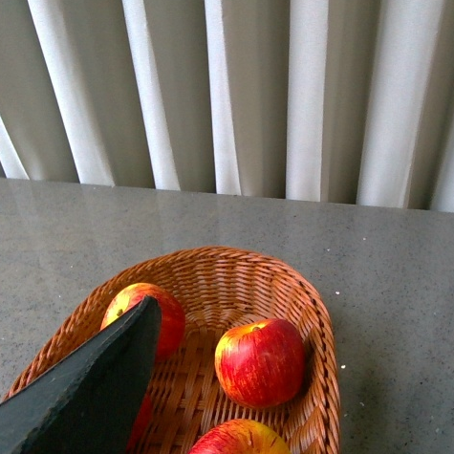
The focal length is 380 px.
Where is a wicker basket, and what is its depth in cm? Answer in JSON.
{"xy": [227, 287], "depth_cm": 43.5}
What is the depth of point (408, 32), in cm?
52.0
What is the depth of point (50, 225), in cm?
62.1
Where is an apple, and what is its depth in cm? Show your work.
Position in the image: (259, 354)
Edges: (217, 375), (304, 354)
Apparent size = √((304 − 217)² + (375 − 354)²) = 89 px
True size ≈ 7.1 cm
Depth = focal length × true size ÷ apparent size = 380 × 7.1 ÷ 89 = 30.3 cm
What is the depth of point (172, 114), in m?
0.634
